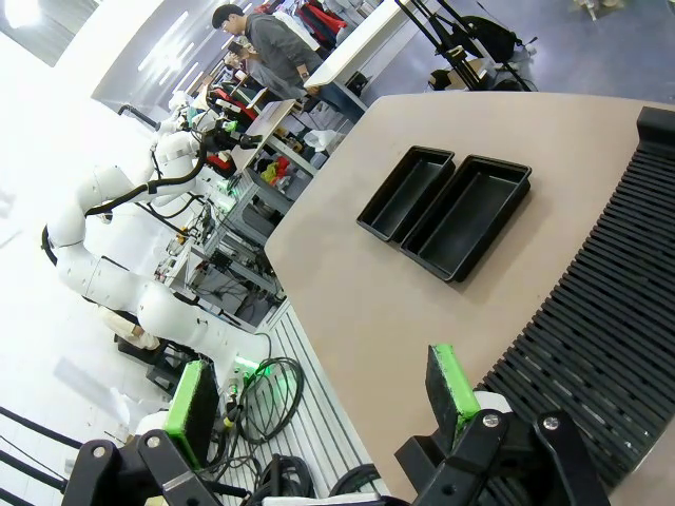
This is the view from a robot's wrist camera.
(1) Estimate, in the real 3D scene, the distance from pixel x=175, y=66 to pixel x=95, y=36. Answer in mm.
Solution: 2406 millimetres
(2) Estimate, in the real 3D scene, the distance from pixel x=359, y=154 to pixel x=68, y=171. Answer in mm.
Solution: 3651 millimetres
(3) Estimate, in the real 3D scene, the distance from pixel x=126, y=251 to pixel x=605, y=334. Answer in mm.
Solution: 2849 millimetres
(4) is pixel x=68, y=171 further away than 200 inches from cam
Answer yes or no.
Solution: no
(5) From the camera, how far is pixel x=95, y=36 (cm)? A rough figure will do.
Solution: 296 centimetres
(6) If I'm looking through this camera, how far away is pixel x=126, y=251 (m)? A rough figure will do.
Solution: 2.50 metres
